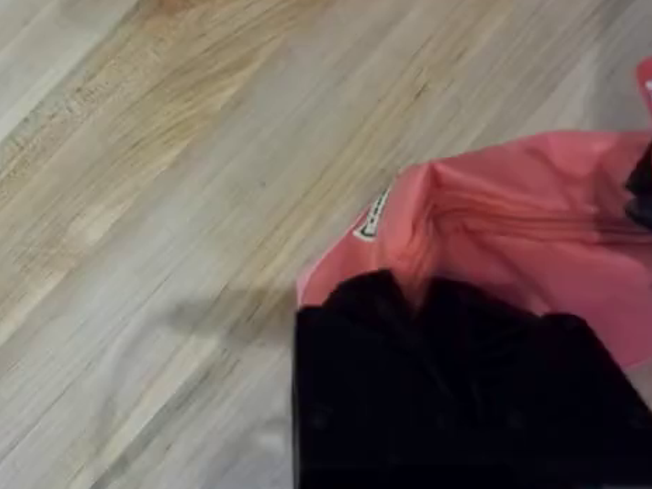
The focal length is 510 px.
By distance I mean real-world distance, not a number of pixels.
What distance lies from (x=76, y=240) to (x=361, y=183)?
0.540 ft

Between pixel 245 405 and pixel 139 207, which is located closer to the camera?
pixel 245 405

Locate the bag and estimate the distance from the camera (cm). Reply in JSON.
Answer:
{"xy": [529, 229], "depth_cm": 20.6}

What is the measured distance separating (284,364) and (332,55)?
0.177 metres

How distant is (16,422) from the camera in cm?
26.2

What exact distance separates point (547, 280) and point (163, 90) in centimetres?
23.0

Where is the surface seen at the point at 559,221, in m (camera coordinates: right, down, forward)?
(0.090, -0.009, 0.207)

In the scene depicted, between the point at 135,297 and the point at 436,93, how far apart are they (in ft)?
0.661

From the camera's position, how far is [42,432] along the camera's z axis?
261 mm

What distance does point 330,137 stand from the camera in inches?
11.37

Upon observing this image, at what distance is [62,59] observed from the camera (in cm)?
30.5

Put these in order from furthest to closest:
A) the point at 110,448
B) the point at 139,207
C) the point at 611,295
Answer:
the point at 139,207
the point at 110,448
the point at 611,295

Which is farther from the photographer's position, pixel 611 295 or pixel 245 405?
pixel 245 405

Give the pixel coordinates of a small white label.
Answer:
[373, 212]

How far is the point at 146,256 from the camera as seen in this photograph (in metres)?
0.278

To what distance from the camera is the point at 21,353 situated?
269 mm

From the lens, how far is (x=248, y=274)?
10.81 inches

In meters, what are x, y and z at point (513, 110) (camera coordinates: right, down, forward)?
(0.102, -0.073, 0.289)

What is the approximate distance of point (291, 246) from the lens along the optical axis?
27.7cm
